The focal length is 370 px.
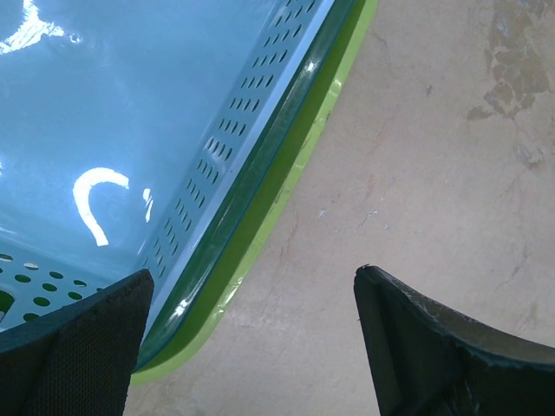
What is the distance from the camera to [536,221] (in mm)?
422

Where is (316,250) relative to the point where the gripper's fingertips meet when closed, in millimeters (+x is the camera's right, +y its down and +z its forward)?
(43, 13, 191)

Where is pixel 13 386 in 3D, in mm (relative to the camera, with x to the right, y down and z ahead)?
(-48, 32, 67)

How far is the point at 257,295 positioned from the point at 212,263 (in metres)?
0.108

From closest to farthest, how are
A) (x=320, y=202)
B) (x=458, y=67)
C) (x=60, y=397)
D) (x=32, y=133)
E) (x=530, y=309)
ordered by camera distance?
(x=60, y=397), (x=32, y=133), (x=320, y=202), (x=458, y=67), (x=530, y=309)

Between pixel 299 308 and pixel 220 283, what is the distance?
13.1 cm

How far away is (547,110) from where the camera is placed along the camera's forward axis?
0.404m

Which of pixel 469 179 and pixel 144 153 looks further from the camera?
pixel 469 179

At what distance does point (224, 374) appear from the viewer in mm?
327

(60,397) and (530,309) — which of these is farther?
(530,309)

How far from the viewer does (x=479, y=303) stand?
0.412 metres

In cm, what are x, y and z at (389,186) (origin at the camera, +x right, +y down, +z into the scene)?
(10.6, -2.0, 35.3)

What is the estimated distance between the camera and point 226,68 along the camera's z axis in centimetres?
28.8

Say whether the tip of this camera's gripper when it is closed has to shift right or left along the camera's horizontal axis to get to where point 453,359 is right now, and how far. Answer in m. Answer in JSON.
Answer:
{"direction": "right", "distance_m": 0.041}

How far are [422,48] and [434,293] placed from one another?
244 millimetres

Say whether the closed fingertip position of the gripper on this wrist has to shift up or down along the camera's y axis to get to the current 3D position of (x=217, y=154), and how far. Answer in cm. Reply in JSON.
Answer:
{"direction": "up", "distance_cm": 6.0}

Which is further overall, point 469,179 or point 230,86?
point 469,179

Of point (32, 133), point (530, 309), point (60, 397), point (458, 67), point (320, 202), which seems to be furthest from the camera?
point (530, 309)

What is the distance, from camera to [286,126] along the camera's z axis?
0.217 metres

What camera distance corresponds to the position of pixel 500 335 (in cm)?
7.9

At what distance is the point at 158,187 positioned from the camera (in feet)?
0.934

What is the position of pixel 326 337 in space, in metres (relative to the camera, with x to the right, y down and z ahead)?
(0.047, 0.124, 0.354)

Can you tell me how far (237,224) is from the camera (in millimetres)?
231

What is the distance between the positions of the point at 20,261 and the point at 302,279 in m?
0.214

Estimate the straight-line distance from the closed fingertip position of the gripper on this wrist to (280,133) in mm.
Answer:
98

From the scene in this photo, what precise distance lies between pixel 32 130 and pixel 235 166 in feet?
0.516
